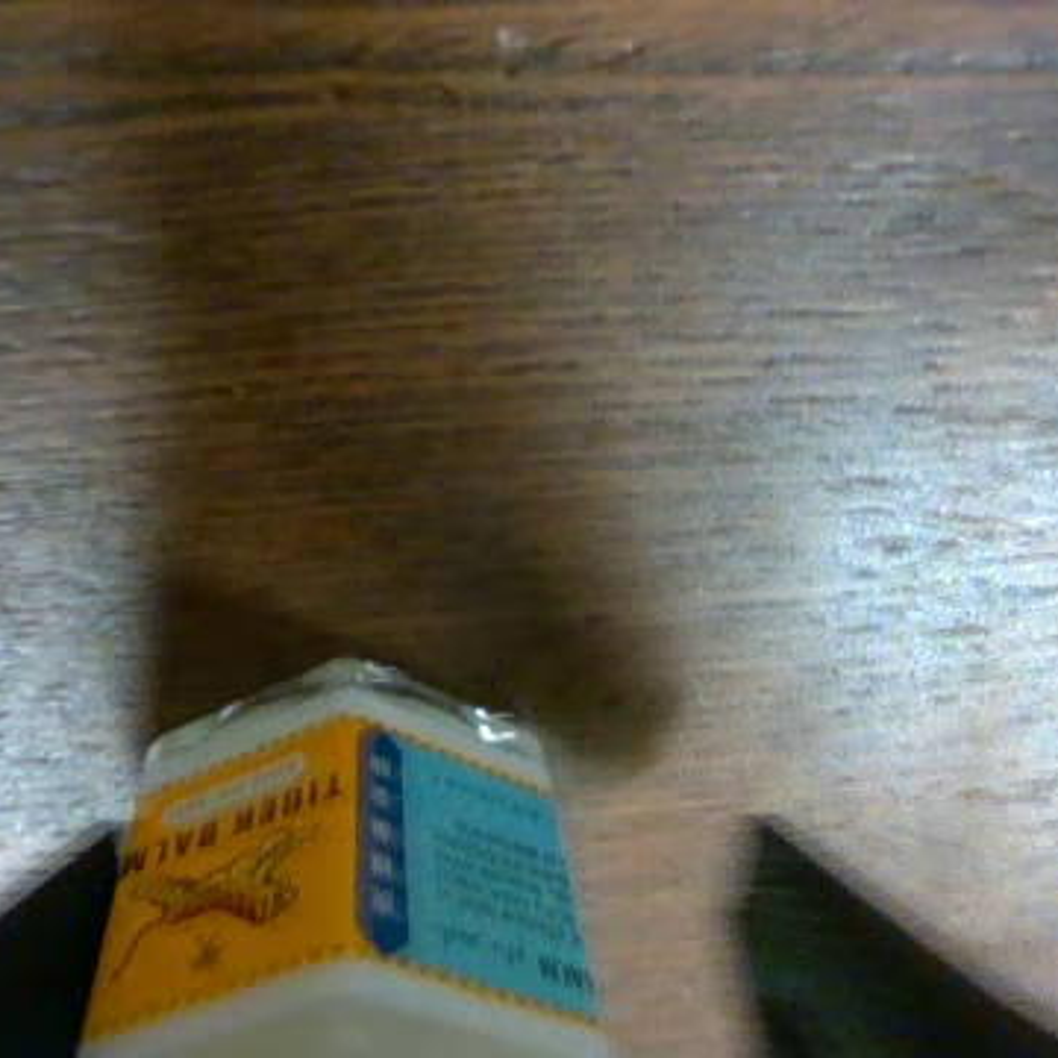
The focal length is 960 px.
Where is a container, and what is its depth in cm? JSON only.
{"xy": [348, 921], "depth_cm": 6.4}
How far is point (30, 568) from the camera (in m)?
0.08
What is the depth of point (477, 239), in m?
0.07
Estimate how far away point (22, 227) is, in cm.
6.7
